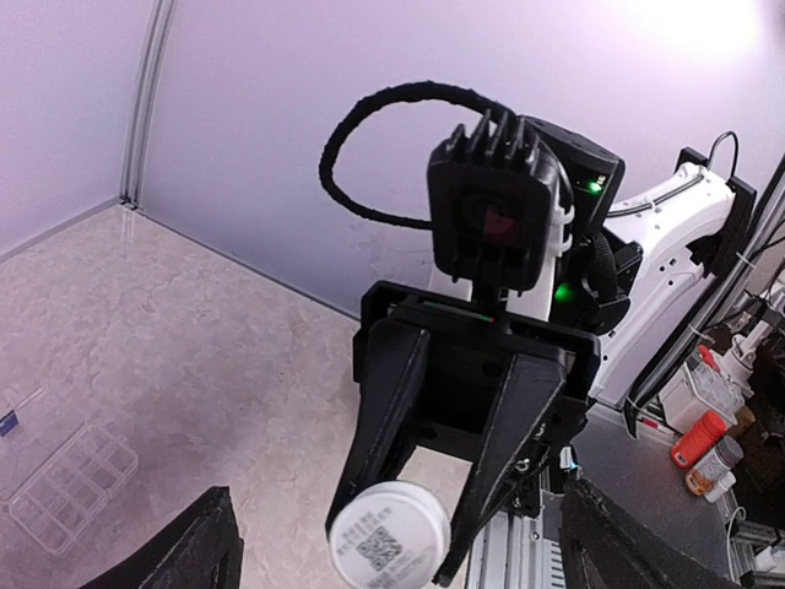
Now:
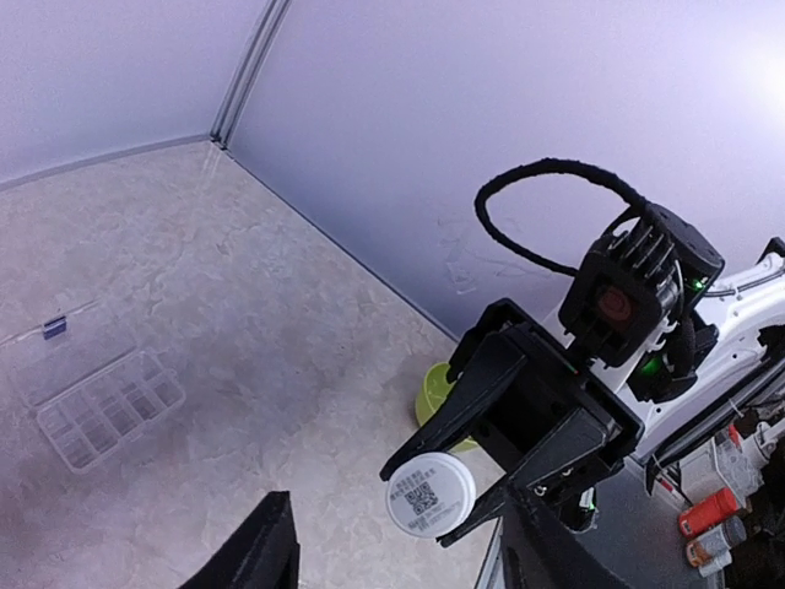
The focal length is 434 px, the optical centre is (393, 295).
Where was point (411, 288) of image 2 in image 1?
[344, 298]
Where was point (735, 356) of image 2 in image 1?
[671, 282]
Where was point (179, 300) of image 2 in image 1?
[116, 367]
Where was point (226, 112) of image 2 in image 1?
[129, 171]
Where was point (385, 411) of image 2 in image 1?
[336, 425]
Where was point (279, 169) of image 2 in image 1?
[191, 215]
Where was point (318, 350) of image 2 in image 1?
[258, 382]
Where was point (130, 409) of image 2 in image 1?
[90, 483]
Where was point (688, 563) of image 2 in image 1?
[692, 493]
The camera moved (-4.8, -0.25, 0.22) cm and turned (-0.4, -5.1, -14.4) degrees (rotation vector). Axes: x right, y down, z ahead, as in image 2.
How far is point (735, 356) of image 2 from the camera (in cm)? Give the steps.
Same point in image 1: (671, 282)
Lens distortion: too large to triangulate
Depth: about 35.4 cm
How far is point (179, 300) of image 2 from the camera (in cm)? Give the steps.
Same point in image 1: (116, 367)
Lens distortion: too large to triangulate
Depth: about 43.3 cm
